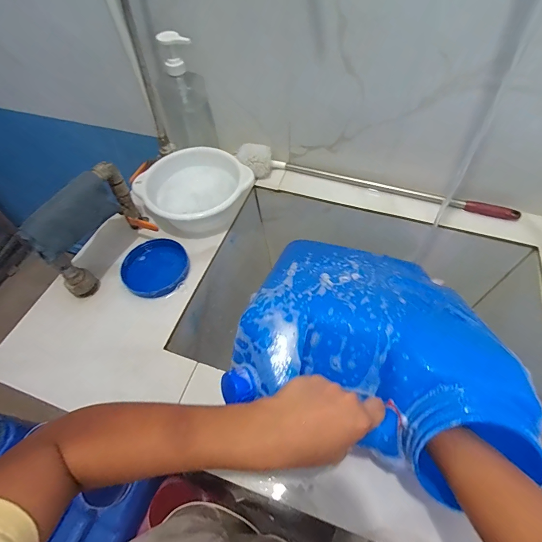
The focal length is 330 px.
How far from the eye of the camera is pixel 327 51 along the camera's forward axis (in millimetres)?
562

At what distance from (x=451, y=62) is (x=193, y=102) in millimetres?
474

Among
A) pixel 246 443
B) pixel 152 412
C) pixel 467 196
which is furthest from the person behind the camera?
pixel 467 196

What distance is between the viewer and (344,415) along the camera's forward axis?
12.10 inches

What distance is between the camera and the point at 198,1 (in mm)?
563

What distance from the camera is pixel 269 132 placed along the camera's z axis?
71.3 cm

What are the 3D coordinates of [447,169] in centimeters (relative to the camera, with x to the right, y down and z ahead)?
(35.1, -20.1, 64.6)

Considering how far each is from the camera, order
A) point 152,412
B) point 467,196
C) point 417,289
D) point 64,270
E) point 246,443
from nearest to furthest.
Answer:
point 246,443, point 152,412, point 417,289, point 64,270, point 467,196

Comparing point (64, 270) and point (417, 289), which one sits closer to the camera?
point (417, 289)

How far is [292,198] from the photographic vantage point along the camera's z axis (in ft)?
2.466

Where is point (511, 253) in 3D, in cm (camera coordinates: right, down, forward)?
(48.9, -3.7, 66.6)

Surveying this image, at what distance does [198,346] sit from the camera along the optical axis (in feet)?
2.187

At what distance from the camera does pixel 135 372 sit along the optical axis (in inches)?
21.58

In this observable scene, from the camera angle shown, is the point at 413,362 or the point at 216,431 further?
the point at 413,362

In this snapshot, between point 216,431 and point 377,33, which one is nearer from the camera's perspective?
point 216,431

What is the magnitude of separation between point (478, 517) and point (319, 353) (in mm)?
188

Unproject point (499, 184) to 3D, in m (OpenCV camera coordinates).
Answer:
(0.453, -0.172, 0.644)

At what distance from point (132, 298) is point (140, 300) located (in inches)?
0.71

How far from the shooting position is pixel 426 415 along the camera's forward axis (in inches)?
13.28

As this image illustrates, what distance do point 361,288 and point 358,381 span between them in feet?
0.405

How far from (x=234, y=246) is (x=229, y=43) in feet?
1.265

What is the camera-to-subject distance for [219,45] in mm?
603

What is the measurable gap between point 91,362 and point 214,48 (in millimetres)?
600
